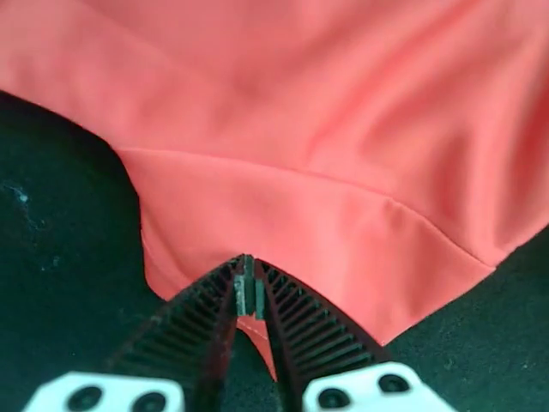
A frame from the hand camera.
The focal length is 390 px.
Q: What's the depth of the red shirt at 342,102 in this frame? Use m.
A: 0.141 m.
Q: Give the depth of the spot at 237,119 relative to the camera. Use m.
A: 0.139 m.
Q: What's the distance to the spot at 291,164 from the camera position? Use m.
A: 0.143 m.
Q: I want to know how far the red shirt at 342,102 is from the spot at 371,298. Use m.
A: 0.080 m.
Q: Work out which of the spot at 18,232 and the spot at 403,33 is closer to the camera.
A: The spot at 403,33.
